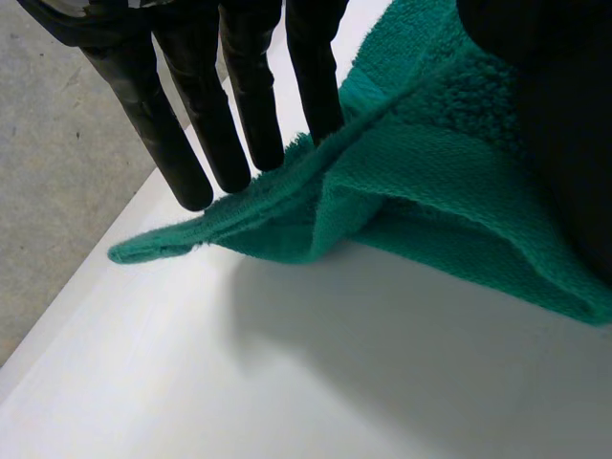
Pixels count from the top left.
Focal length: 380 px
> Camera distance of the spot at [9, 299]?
18.4 inches
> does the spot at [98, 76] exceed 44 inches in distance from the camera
no
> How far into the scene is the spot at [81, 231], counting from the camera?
19.7 inches
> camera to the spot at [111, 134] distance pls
19.8 inches
